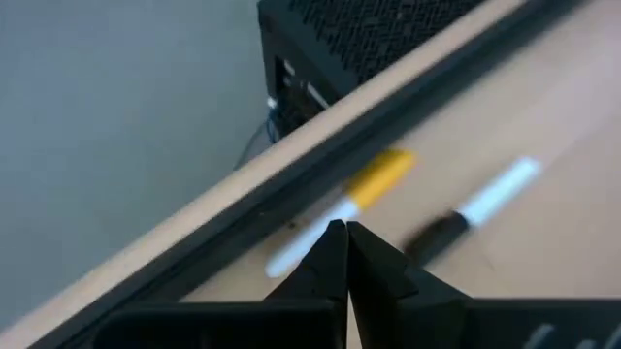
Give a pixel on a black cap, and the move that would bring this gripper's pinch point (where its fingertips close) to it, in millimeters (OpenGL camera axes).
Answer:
(441, 236), offset (54, -10, -46)

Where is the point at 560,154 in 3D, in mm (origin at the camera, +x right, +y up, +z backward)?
(136, 13, -170)

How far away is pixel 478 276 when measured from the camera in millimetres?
160

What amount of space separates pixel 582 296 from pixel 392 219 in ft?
0.353

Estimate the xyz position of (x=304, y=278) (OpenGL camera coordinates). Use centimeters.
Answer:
(-0.2, -2.2, -6.7)

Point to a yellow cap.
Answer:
(374,182)

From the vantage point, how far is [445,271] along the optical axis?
0.524 ft

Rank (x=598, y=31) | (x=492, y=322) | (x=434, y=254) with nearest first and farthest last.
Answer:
(x=492, y=322), (x=434, y=254), (x=598, y=31)

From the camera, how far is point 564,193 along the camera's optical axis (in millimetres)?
168

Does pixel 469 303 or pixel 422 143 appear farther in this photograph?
pixel 422 143

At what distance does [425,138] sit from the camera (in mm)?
168

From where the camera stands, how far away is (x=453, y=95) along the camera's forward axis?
0.171m

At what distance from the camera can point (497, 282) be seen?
16.0 centimetres

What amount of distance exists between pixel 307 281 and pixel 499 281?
0.459 ft

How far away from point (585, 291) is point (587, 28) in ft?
0.485

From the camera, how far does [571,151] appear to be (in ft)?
0.561

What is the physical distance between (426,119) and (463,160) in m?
0.029

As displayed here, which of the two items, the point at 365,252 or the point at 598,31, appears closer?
the point at 365,252

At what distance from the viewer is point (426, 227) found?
162 mm
